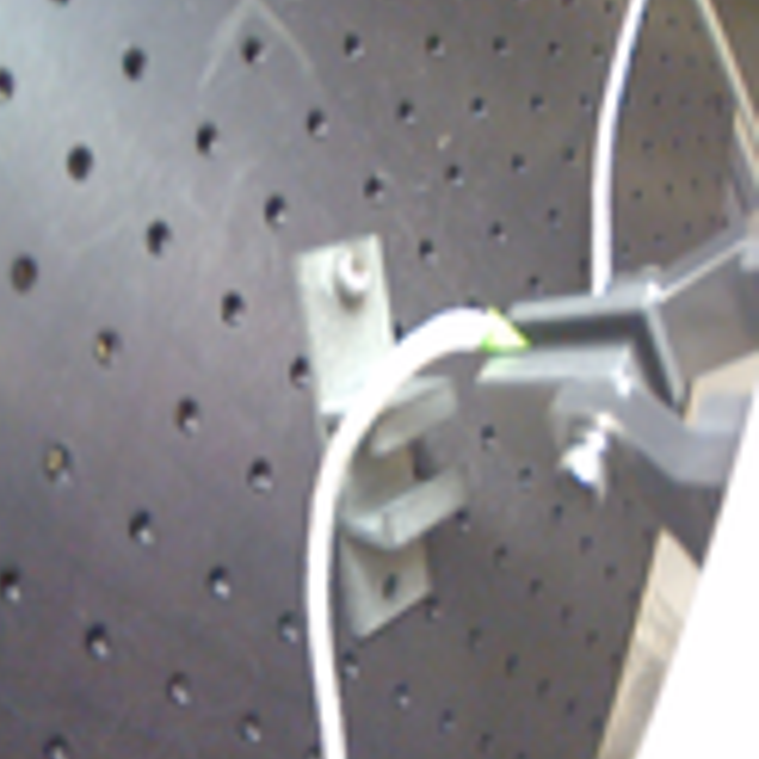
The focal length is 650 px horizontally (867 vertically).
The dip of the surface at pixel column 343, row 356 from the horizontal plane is 1°.
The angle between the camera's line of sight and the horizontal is 53°.
